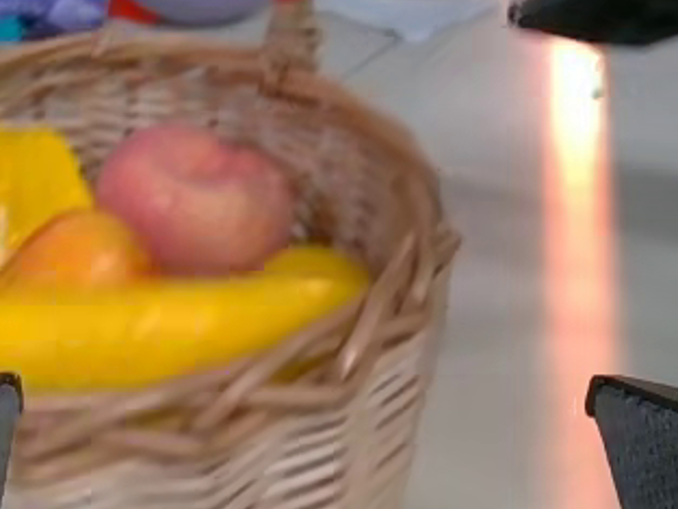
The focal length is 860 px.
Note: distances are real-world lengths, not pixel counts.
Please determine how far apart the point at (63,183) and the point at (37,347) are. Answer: Close to 10.6 cm.
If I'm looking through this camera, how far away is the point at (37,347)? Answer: Roughly 18.9 cm from the viewpoint.
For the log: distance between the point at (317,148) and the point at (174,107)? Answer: My estimate is 6.0 cm.
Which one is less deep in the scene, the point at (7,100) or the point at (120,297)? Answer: Should be the point at (120,297).
